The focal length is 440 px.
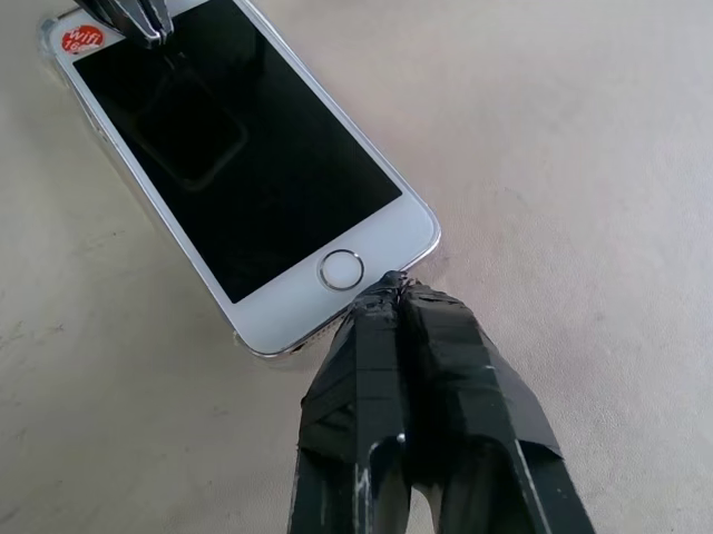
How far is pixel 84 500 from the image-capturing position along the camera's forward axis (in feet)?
0.326

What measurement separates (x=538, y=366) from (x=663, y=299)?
43mm

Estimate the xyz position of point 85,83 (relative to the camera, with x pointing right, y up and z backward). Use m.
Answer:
(-0.075, 0.052, -0.122)

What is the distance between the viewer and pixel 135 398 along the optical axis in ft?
0.352

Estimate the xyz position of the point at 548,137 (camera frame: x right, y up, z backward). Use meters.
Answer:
(0.063, 0.042, -0.140)

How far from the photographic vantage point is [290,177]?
11.6 cm

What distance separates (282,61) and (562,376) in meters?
0.118

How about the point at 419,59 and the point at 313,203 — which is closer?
the point at 313,203

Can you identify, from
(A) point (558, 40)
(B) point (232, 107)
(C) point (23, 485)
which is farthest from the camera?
(A) point (558, 40)

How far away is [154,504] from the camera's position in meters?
0.100

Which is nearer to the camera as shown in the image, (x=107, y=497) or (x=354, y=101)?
(x=107, y=497)

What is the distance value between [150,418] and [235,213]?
0.054 meters

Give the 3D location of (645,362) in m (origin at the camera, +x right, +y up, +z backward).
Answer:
(0.079, -0.026, -0.116)

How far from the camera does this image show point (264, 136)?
4.71 inches

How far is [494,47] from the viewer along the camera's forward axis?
0.497ft

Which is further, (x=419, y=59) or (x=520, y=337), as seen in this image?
(x=419, y=59)

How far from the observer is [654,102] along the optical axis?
5.82 inches

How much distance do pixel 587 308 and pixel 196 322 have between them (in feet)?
0.348

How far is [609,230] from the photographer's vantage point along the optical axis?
0.130 meters

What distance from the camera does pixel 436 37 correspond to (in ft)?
0.496

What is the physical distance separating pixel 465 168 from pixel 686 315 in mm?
74

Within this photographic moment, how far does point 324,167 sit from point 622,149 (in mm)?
98

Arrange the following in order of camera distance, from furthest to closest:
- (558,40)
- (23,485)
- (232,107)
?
(558,40), (232,107), (23,485)
